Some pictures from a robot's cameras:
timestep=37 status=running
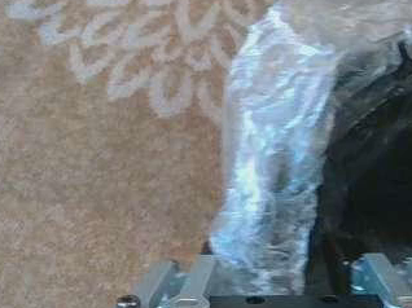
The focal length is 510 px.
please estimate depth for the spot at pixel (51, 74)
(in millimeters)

487 millimetres

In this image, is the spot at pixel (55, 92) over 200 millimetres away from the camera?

Yes

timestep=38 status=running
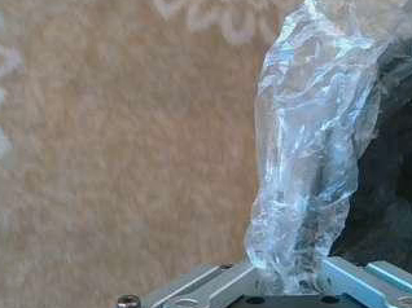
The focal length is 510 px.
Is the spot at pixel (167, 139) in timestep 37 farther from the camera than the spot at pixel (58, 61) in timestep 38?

No

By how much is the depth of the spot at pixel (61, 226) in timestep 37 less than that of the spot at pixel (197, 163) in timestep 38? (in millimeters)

79 millimetres

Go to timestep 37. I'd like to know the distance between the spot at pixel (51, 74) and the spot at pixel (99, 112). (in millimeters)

61 millimetres

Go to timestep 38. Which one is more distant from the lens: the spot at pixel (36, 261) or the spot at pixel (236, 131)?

The spot at pixel (236, 131)

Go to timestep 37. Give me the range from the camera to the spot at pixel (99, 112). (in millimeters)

473 millimetres

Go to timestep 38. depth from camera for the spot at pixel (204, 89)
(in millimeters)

541 millimetres

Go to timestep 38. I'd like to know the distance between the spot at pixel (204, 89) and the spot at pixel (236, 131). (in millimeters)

58 millimetres

